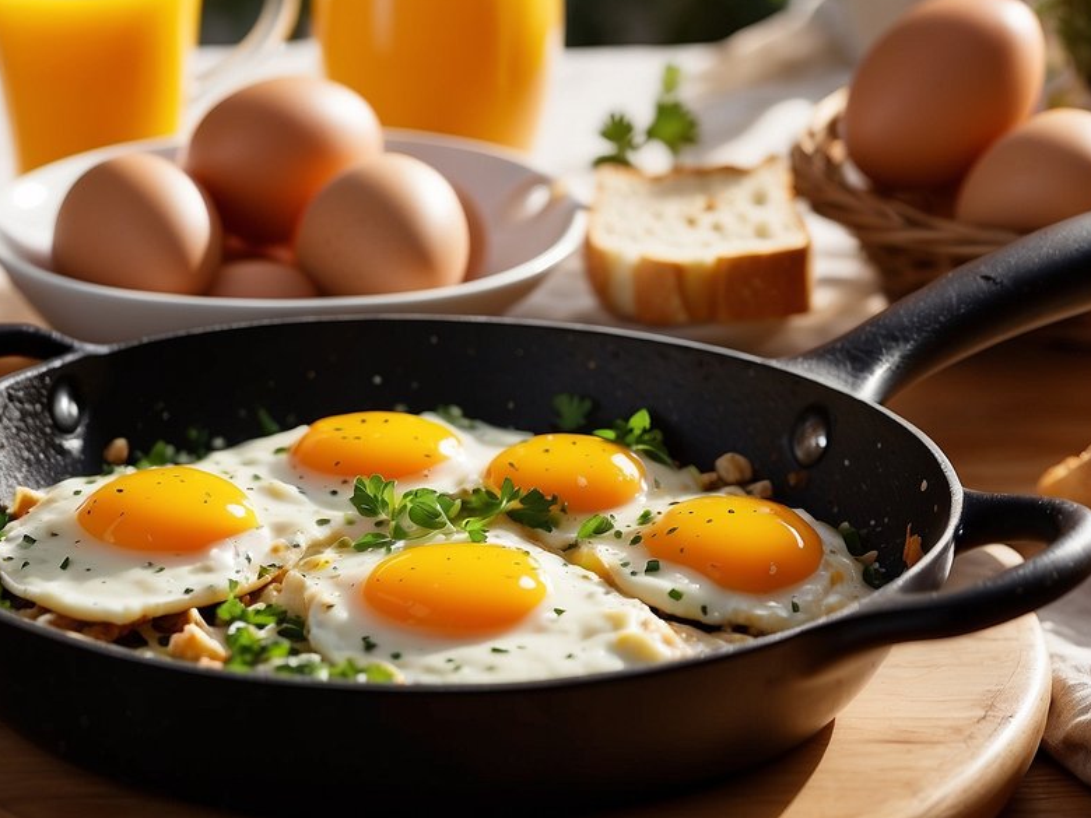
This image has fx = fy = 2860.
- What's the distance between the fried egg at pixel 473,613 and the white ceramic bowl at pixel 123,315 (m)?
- 0.211 metres
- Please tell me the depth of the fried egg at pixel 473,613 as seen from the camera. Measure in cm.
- 64.0 centimetres
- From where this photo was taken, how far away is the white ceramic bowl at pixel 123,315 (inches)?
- 31.9 inches
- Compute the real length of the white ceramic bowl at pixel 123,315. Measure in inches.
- 7.0 inches
